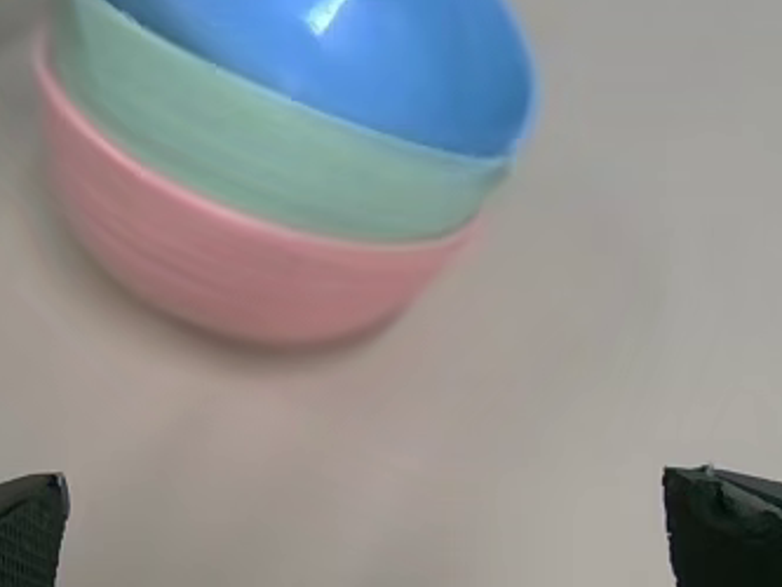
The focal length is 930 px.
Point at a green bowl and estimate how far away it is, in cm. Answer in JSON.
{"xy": [226, 137], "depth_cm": 20.7}
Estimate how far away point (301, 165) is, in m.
0.208
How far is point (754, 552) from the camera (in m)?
0.080
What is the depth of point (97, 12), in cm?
20.7
